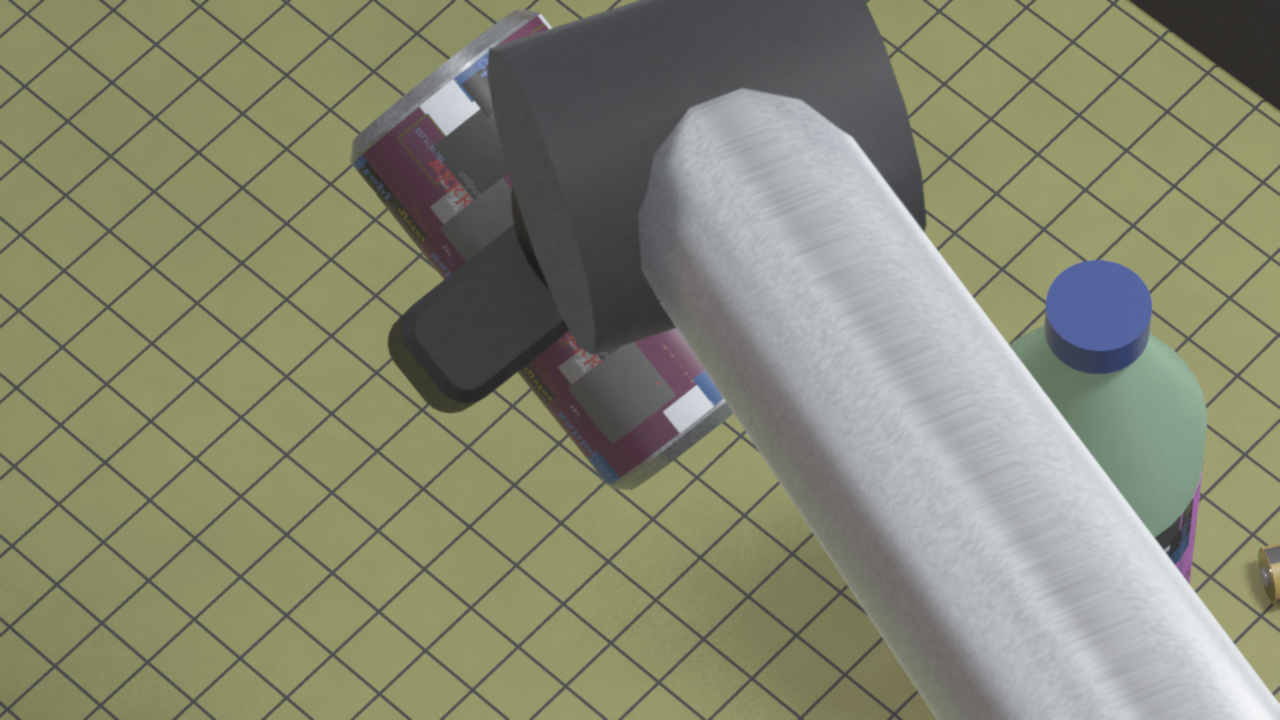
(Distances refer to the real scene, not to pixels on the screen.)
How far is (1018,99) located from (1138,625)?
85.1 cm

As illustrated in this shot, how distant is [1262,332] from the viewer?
6.093 ft

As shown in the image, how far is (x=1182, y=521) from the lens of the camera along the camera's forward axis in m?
1.69

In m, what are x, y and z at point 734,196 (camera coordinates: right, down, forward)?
(0.020, -0.034, 1.209)

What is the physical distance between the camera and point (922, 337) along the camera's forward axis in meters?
1.15

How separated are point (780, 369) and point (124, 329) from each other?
72.9cm

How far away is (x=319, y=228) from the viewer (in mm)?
1888

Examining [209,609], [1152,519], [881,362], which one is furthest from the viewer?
[209,609]

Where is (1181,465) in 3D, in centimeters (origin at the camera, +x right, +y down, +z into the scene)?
(15.7, 3.1, 166.0)

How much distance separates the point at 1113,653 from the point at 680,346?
0.49m

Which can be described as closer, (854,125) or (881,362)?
(881,362)

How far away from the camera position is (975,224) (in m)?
1.88

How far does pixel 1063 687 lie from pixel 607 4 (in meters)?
0.89

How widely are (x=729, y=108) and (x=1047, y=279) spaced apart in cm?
64.7

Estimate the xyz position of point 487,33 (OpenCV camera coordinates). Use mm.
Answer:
(-41, -88, 1545)

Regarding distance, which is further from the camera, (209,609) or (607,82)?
(209,609)

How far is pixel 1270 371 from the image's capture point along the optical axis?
1.85 metres

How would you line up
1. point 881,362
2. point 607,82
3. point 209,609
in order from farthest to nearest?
point 209,609
point 607,82
point 881,362

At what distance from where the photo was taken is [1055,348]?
5.326 feet

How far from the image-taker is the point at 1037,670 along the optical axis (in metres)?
1.07

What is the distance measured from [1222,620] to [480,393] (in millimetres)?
465

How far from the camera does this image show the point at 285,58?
192.2 centimetres

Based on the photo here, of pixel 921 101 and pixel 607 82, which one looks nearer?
pixel 607 82
